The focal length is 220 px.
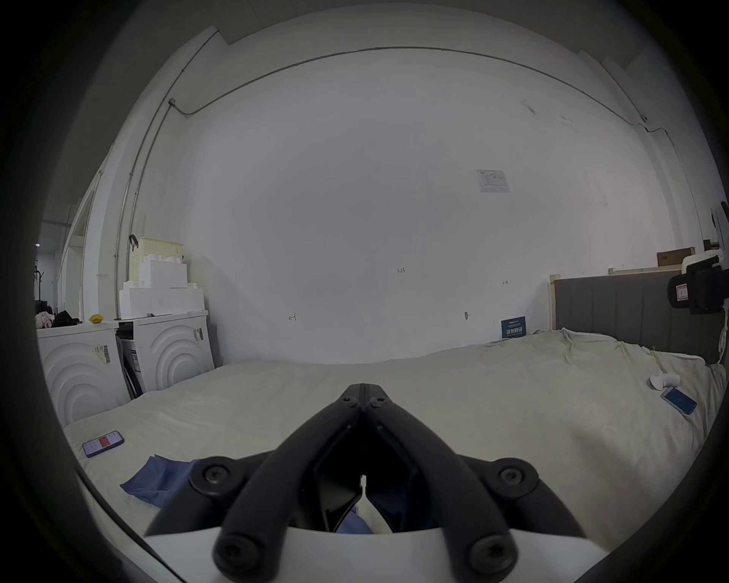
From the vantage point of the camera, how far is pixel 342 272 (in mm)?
1181

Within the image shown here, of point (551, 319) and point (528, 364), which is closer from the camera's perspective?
point (528, 364)

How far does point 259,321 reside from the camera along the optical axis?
1.233m

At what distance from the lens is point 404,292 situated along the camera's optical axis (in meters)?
1.145

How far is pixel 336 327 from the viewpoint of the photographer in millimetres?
1180

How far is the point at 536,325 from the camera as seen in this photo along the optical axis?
1055 millimetres

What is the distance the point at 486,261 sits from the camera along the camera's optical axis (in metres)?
1.099

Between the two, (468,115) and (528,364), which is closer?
(528,364)

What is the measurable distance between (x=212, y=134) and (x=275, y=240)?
1.448m

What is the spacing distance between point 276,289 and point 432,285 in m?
0.898

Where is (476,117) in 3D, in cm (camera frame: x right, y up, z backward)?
(81.1, 127.6, -108.1)

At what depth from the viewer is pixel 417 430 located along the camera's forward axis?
0.219 ft

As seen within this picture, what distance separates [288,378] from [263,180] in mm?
1255

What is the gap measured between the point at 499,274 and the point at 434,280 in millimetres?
404

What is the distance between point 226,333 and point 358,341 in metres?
0.915

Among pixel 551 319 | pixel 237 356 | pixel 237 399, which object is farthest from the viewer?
pixel 237 356

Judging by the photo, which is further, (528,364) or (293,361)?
(293,361)

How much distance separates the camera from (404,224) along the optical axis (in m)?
1.147

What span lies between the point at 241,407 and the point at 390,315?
32.96 inches

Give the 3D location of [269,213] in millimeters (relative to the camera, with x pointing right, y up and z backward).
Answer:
(-615, 506, -1231)

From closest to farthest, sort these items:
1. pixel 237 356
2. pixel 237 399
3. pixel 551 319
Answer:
pixel 237 399 < pixel 551 319 < pixel 237 356

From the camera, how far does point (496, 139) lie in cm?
107.1

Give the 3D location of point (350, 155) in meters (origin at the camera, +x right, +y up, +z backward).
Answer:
(-0.094, 0.863, -1.177)
